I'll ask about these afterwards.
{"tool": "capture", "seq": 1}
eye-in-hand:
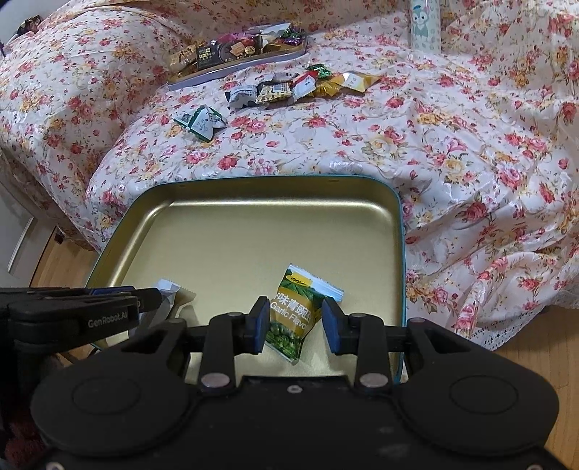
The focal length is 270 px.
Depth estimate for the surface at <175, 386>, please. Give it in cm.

5 cm.

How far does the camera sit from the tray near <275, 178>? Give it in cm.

27 cm.

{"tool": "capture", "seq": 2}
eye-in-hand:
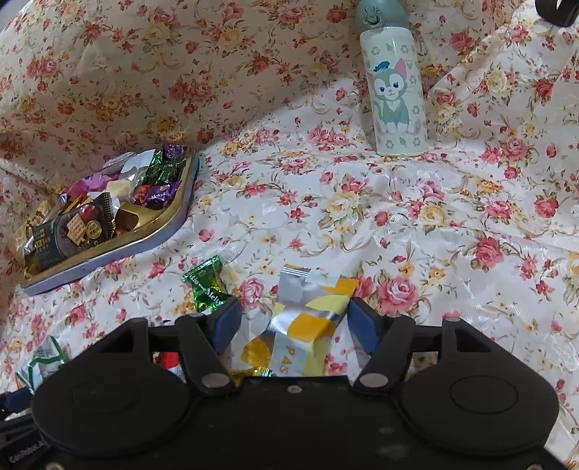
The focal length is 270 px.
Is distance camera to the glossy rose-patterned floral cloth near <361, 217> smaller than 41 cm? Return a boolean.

True

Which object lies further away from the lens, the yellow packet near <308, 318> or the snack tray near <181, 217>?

The snack tray.

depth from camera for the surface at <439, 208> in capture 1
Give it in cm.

24 cm.

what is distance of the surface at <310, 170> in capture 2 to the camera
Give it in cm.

27 cm.

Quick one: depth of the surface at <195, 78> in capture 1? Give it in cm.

46 cm.

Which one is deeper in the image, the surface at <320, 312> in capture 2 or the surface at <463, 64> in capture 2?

The surface at <463, 64> in capture 2.

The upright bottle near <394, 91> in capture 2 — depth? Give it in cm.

25 cm.

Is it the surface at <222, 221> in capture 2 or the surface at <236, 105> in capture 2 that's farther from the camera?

The surface at <236, 105> in capture 2.

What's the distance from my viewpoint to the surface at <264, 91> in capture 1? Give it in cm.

34 cm.

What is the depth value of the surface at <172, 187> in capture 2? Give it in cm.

25 cm.

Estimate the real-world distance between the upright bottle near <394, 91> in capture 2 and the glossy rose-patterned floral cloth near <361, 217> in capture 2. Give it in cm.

15 cm.

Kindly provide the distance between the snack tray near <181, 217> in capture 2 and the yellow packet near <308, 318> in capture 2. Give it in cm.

17 cm.

